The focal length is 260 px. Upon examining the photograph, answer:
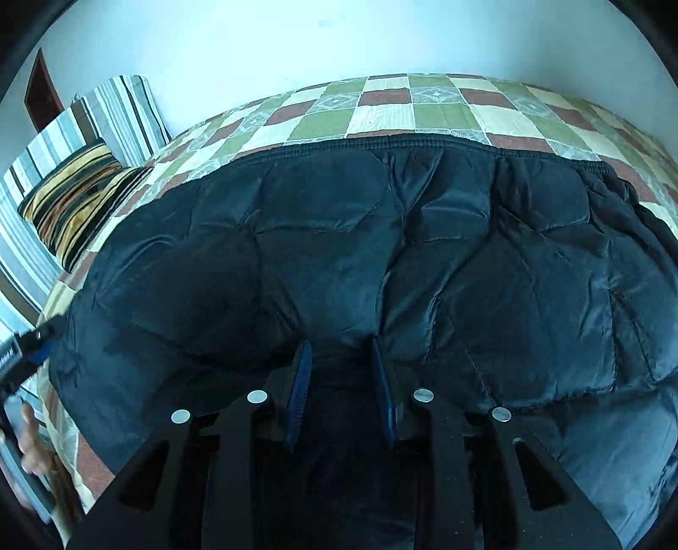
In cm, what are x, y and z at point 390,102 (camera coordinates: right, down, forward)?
(7.9, -30.8, 35.7)

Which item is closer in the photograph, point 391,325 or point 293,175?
point 391,325

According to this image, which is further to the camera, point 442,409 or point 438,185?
point 438,185

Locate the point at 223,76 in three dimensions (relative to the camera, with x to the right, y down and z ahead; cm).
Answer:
(-38.0, -66.4, 56.5)

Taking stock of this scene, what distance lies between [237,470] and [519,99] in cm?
59.3

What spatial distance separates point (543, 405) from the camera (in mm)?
88

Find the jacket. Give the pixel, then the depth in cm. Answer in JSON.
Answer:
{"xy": [424, 254], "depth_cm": 14.6}

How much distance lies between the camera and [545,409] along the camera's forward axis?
8.6cm

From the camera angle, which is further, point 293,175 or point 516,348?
point 293,175

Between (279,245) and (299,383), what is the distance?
0.095 metres

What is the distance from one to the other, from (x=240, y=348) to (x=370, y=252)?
91 mm

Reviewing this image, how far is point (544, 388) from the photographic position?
0.295 feet

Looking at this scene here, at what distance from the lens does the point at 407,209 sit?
0.513ft

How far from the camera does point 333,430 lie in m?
0.104

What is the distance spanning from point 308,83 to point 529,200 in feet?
2.331

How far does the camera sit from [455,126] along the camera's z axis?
281mm

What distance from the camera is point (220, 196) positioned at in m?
0.180

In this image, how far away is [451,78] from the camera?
1.328 feet
